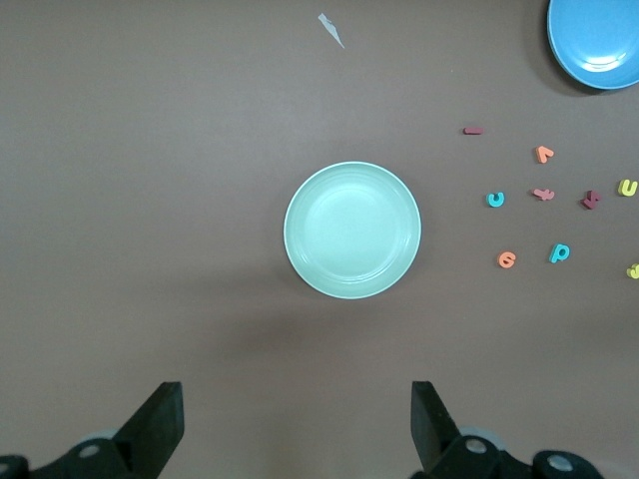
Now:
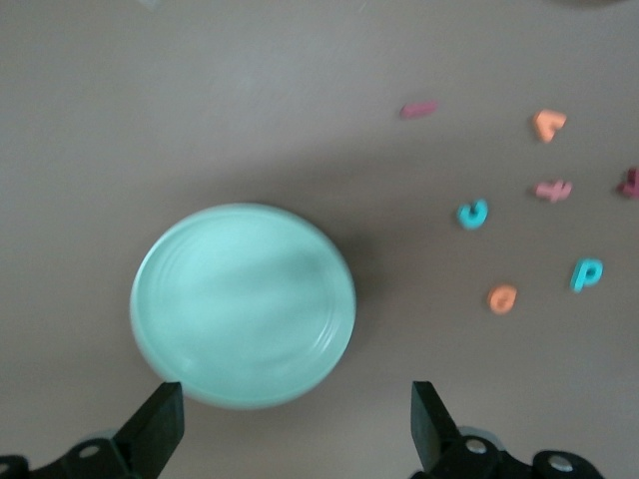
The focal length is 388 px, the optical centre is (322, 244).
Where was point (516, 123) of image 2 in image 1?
[525, 150]
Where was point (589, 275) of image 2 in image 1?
[561, 254]
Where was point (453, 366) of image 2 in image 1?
[470, 303]
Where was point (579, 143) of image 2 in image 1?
[560, 169]
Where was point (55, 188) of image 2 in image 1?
[257, 134]
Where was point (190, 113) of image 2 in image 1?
[347, 107]
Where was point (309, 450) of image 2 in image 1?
[363, 350]
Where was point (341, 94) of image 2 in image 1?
[432, 114]
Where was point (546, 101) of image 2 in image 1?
[543, 141]
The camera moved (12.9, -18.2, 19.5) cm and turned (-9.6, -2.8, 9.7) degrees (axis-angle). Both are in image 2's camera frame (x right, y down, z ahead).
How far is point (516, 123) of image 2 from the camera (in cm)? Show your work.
In image 1: (525, 150)
Lens distortion: small
Corrected for the turn = (525, 150) rotated by (9.6, 2.8, -9.7) degrees = (538, 35)
Shift in y = 35 - 123 = -88 px
Pixels from centre = 35 - 244 = -209 px
Depth = (focal length * move down - pixels from centre * move ahead) / shift = (388 * (-18.2) - (-209) * 19.5) / (-88) = (-7061.6 - (-4075.5)) / (-88) = -2986.1 / (-88) = 33.9 cm
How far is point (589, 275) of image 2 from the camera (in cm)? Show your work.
In image 1: (561, 254)
Lens distortion: small
Corrected for the turn = (561, 254) rotated by (9.6, 2.8, -9.7) degrees = (585, 144)
Shift in y = 144 - 275 = -131 px
Pixels from centre = 144 - 244 = -100 px
Depth = (focal length * move down - pixels from centre * move ahead) / shift = (388 * (-18.2) - (-100) * 19.5) / (-131) = (-7061.6 - (-1950)) / (-131) = -5111.6 / (-131) = 39.0 cm
